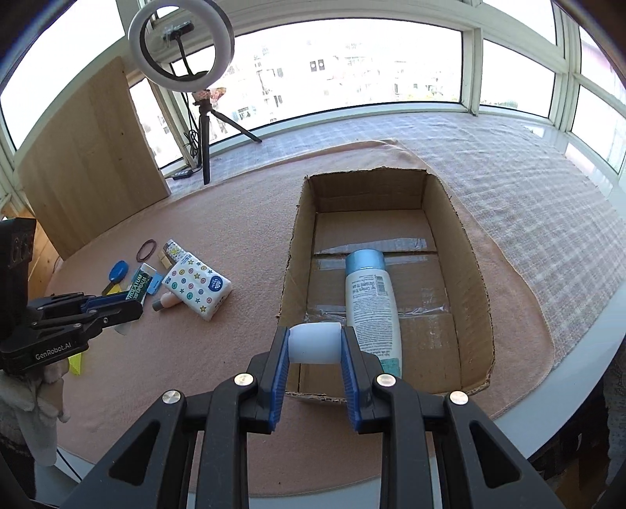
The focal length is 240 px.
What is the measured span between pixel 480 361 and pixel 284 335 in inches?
6.31

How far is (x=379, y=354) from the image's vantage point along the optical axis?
0.181 metres

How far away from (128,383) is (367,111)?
2.635 ft

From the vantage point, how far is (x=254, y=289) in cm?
28.8

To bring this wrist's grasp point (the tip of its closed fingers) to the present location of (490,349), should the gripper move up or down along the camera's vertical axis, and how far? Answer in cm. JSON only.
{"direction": "down", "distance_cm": 2.3}

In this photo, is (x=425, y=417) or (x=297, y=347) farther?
(x=297, y=347)

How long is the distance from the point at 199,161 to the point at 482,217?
25.67 inches

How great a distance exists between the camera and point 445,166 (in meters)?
0.380

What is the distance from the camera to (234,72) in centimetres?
43.8

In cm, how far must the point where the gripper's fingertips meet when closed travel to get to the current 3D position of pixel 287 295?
8.4

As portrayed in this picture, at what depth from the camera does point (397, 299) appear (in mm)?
243

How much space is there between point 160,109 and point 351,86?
0.526 meters

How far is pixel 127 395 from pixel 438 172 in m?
0.609

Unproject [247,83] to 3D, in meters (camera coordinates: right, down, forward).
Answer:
(-0.174, -0.492, 0.474)

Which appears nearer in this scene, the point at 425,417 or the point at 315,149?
the point at 425,417

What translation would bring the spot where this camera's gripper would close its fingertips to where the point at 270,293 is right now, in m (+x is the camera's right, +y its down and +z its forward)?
(-0.052, -0.011, 0.151)

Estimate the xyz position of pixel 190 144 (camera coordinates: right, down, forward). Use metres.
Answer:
(-0.306, -0.316, 0.482)

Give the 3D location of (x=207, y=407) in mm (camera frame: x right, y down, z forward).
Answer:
(-36, 46, 67)

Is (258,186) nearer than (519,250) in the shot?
No

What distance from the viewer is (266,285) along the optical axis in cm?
28.8

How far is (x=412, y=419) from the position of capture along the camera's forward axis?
5.7 cm

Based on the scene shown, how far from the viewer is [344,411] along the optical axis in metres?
0.193

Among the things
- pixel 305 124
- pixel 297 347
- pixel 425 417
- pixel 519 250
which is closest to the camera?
pixel 425 417

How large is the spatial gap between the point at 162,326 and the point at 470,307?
0.364 m

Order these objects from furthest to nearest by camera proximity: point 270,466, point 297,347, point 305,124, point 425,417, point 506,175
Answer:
1. point 305,124
2. point 506,175
3. point 270,466
4. point 297,347
5. point 425,417

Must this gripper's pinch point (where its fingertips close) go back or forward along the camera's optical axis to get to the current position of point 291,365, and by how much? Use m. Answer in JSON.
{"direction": "forward", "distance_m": 0.067}

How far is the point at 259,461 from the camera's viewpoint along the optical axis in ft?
0.564
